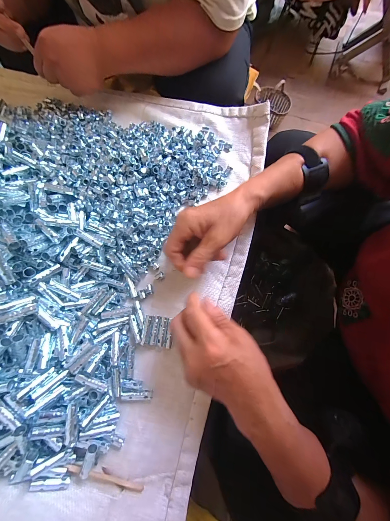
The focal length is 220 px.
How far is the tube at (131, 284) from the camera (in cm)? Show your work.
Edge pixels: (125, 273), (132, 298)
Actual span ≈ 3.8 cm
Span in the image = √((132 − 125)² + (298 − 273)²) = 26 px
Depth = focal length × actual span / span in the image = 220 × 3.8 / 26 = 32.2 cm
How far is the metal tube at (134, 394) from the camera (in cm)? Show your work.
Edge pixels: (120, 395), (152, 395)
Actual span ≈ 4.1 cm
Span in the image = 152 − 120 = 32 px
Depth = focal length × actual span / span in the image = 220 × 4.1 / 32 = 28.2 cm
